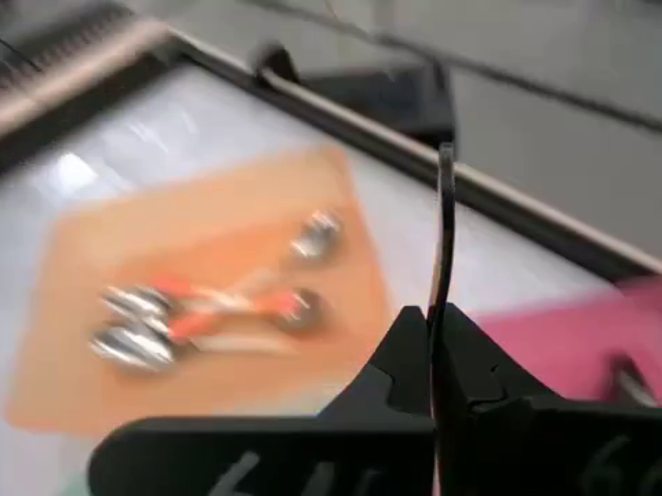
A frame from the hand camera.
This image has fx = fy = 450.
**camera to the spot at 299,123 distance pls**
Roughly 54.0 centimetres from the viewpoint.

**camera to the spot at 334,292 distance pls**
Roughly 38.1 centimetres from the viewpoint.

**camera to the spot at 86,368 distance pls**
Roughly 37.7 centimetres from the viewpoint.

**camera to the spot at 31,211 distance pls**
Roughly 53.2 centimetres from the viewpoint.

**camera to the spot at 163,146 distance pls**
Roughly 56.4 centimetres from the viewpoint.

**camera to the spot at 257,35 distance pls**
Roughly 254.3 centimetres from the viewpoint.

